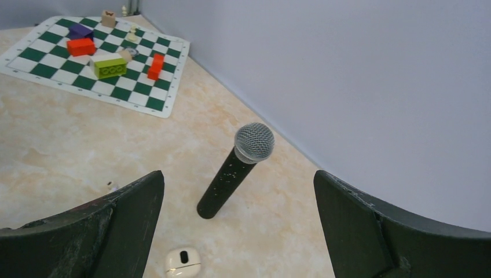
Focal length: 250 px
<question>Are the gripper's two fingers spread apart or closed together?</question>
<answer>Spread apart</answer>
<question>How far to go forward till I'm level with the black microphone near 234,174, in cm?</question>
<answer>10.8 centimetres</answer>
<question>How far left/right must the TCP travel to sit in line with the black microphone near 234,174, in cm?</question>
<answer>Left: 1.1 centimetres</answer>
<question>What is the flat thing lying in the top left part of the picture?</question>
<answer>It is a green and white checkered board or mat with some small colourful objects on it.</answer>
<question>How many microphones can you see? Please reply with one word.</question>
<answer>One</answer>
